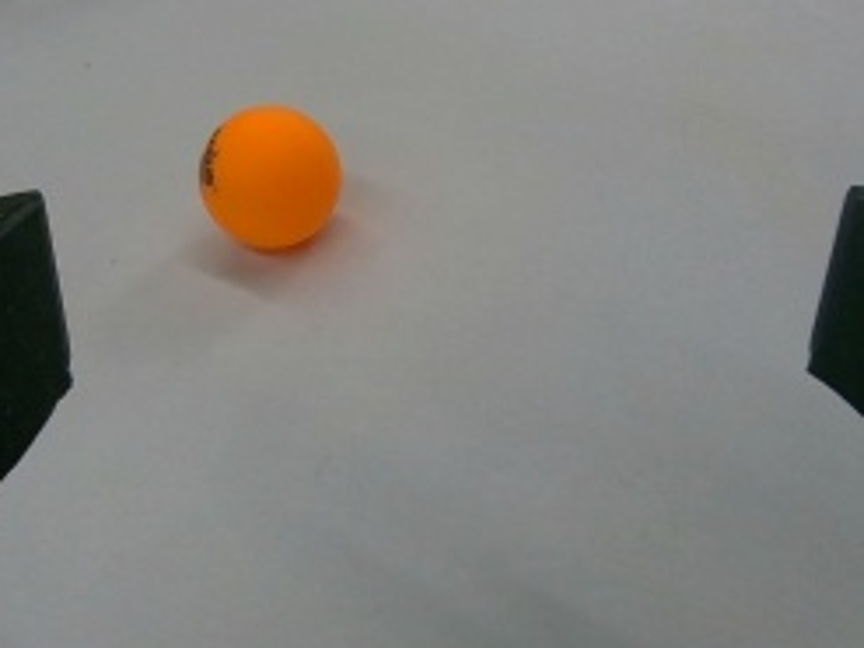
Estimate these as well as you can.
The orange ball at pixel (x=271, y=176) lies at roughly 20.3 centimetres from the camera.
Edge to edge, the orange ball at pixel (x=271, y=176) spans 3.8 centimetres.
